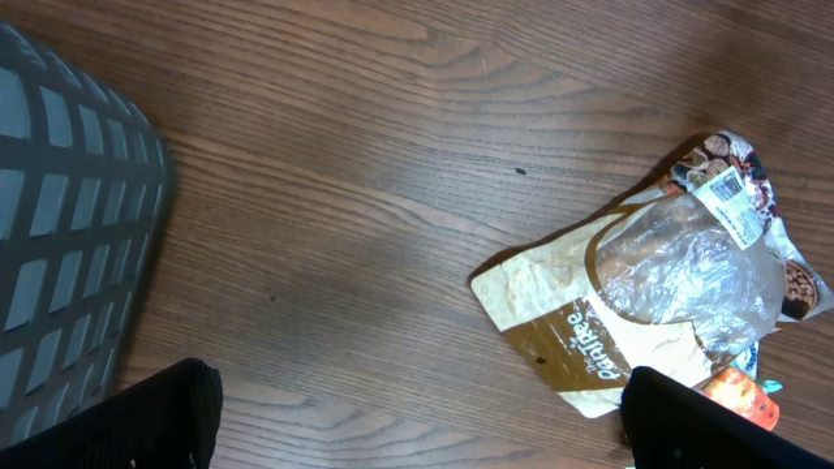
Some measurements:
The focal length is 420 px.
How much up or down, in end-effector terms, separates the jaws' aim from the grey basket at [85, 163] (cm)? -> 2.1 cm up
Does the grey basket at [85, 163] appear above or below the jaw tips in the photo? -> Above
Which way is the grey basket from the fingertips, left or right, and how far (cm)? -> 14.3 cm left
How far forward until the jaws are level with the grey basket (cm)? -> Approximately 10.5 cm
